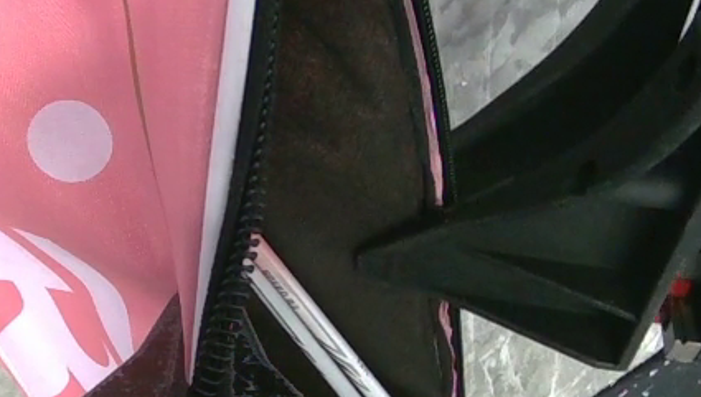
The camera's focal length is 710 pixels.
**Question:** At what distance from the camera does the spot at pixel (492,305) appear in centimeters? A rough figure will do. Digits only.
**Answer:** 22

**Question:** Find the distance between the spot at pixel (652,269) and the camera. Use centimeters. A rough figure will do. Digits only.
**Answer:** 19

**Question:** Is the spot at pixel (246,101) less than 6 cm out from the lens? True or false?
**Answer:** False.

